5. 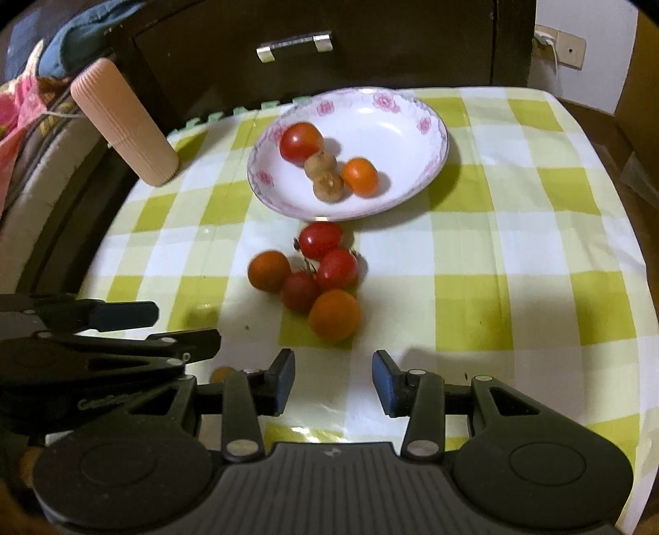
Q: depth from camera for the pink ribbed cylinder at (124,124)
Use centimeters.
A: 24.4 cm.
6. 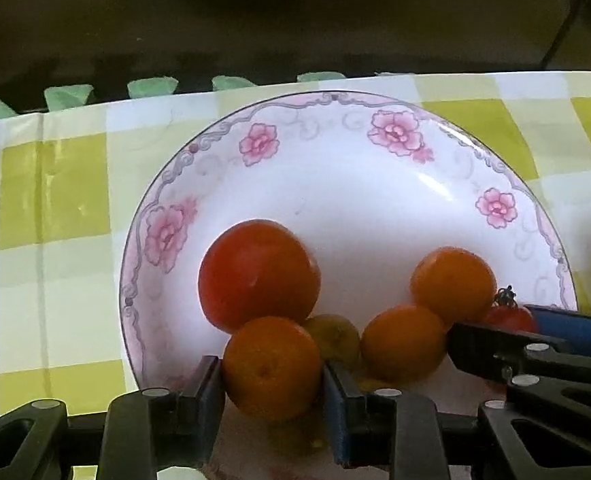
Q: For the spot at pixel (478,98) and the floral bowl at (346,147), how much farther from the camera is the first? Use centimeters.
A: 4.4 cm.
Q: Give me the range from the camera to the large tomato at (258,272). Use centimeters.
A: 16.8 cm.
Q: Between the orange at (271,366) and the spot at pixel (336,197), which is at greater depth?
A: The spot at pixel (336,197).
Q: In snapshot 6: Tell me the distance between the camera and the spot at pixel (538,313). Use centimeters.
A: 17.5 cm.
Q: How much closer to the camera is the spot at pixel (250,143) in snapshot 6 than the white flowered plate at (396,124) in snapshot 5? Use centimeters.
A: 5.7 cm.
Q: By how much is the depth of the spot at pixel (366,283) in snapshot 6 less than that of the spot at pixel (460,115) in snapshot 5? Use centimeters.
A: 5.8 cm.
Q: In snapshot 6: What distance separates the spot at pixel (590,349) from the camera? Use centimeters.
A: 15.2 cm.
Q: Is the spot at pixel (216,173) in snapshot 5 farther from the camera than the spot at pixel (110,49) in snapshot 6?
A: Yep.
